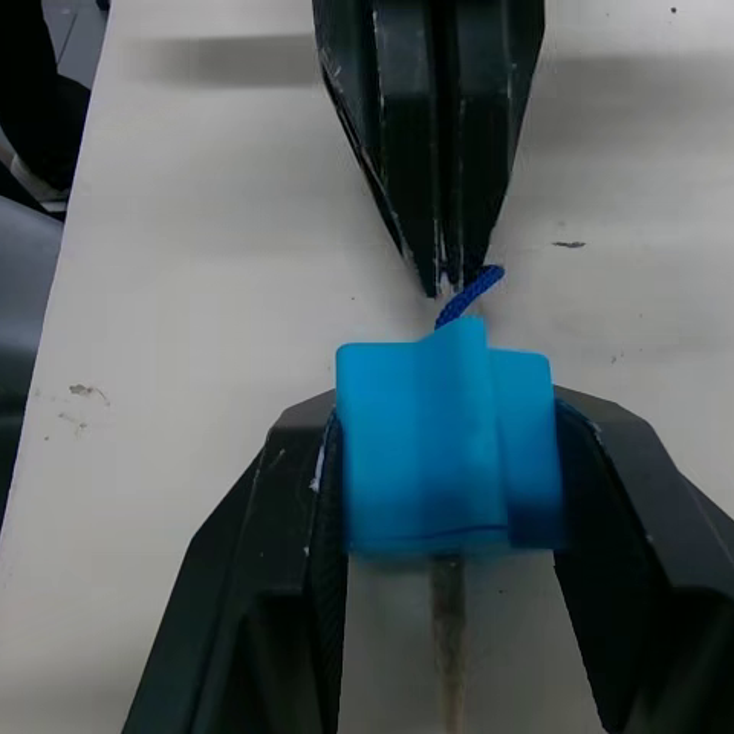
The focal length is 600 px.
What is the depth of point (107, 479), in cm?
10.1
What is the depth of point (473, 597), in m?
0.09
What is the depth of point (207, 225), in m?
0.12
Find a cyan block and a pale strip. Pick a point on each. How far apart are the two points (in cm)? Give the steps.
Cyan block: at (447, 444), depth: about 7.8 cm
Pale strip: at (445, 618), depth: about 9.0 cm
Difference across the image: about 2.8 cm
Depth difference = 9.0 - 7.8 = 1.2 cm
Straight-line distance = sqrt(difference across the image^2 + depth difference^2) = sqrt(2.8^2 + 1.2^2) = 3.0 cm
